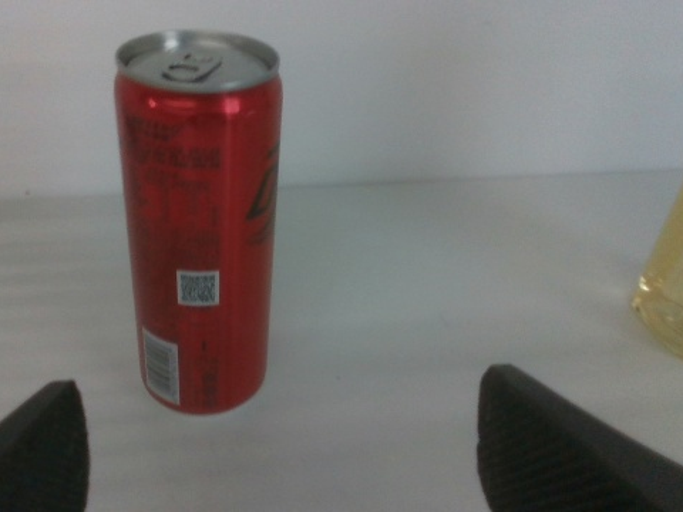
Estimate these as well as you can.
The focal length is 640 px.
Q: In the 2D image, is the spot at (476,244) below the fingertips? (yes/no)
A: No
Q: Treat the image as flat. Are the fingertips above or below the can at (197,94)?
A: Below
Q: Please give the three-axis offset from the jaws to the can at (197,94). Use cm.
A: 2.3 cm to the left, then 4.9 cm up, then 8.7 cm forward
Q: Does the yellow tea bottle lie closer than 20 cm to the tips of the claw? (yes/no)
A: No
